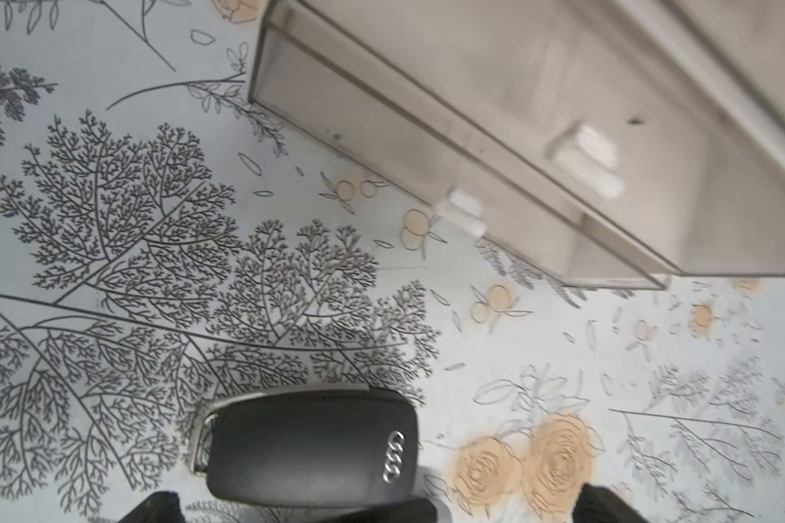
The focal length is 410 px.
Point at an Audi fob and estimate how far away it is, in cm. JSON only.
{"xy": [306, 447], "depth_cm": 12.2}
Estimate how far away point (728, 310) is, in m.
0.235
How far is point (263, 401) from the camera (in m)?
0.121
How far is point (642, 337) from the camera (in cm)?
20.7
